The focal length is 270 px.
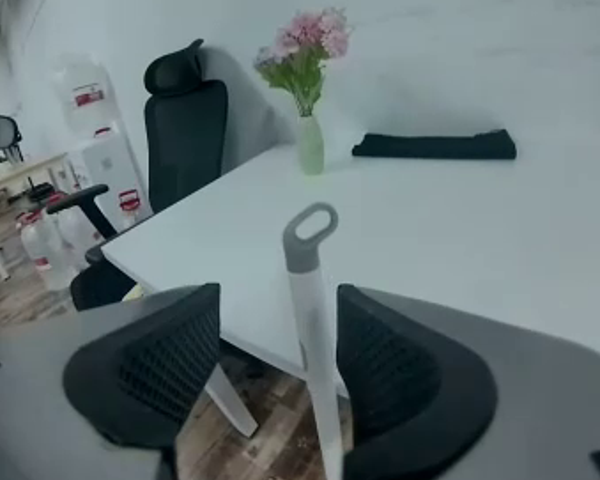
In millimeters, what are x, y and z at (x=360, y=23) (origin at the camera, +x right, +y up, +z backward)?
(160, 500, -495)

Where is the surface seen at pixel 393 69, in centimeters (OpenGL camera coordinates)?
(23.6, 38.9, -53.5)

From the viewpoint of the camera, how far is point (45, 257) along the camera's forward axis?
4.626ft

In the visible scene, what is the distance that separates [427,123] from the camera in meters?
0.580

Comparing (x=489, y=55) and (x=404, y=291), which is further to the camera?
(x=489, y=55)

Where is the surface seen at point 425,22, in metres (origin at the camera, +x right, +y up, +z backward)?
(0.297, 0.455, -0.435)

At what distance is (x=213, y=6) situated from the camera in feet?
1.988

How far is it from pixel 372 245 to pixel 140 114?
133.9 cm

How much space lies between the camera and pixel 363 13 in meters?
0.474

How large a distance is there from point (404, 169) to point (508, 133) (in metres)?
0.280

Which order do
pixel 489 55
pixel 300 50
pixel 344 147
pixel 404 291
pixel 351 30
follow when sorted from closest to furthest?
pixel 404 291 < pixel 300 50 < pixel 489 55 < pixel 351 30 < pixel 344 147

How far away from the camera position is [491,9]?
358mm

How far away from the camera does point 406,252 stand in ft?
1.085

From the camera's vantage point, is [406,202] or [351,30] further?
[351,30]

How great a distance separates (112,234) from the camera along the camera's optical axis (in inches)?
38.23

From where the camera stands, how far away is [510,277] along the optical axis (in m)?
0.261

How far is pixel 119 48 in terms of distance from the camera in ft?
3.007

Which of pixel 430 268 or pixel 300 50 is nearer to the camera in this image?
pixel 430 268

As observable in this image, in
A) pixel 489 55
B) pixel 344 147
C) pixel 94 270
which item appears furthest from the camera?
pixel 94 270

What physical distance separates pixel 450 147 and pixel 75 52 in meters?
2.216

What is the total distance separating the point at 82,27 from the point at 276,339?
1991 mm

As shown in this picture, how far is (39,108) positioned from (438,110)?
415.3 cm

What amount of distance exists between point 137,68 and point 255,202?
1075 millimetres
